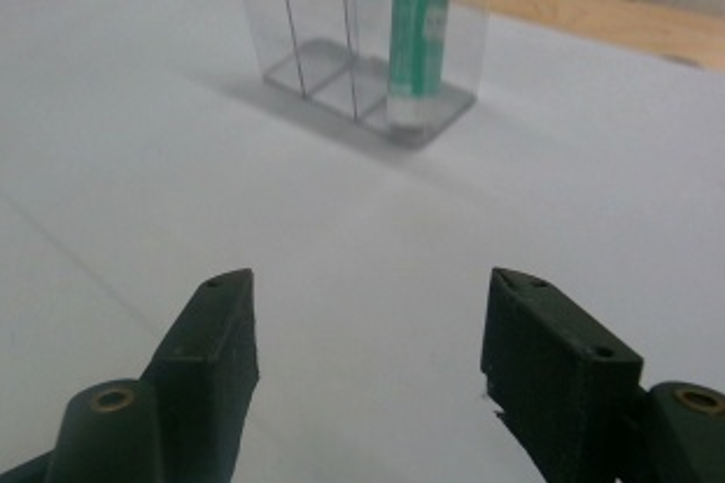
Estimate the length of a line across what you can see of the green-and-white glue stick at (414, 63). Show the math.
True span ≈ 2.4 cm
Endpoints: (389, 62), (440, 65)
Span in pixels = √((440 - 389)² + (65 - 62)²) = 51 px
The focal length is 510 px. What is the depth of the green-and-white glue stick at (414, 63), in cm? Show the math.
Depth = focal length × true span / span in pixels = 510 × 2.4 / 51 = 24.0 cm
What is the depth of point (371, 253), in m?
0.227
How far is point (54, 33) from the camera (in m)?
0.397
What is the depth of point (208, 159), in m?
0.281
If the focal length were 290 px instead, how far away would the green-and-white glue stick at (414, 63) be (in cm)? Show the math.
Depth = focal length × true span / span in pixels = 290 × 2.4 / 51 = 13.6 cm
